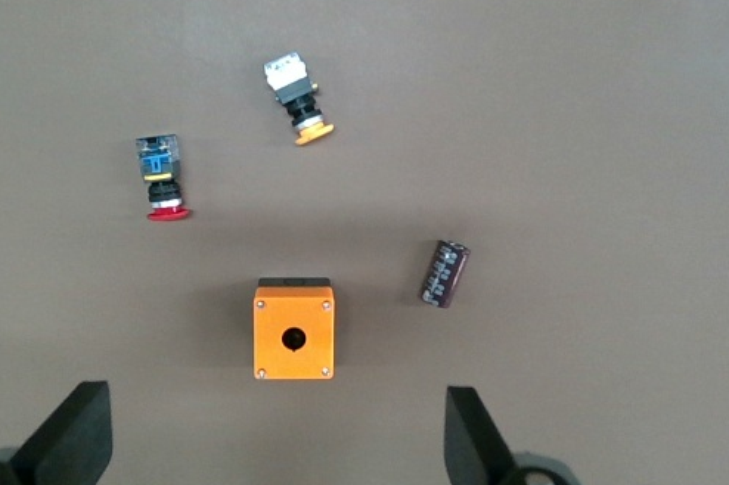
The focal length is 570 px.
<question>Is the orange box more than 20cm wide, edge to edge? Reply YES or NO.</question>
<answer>NO</answer>
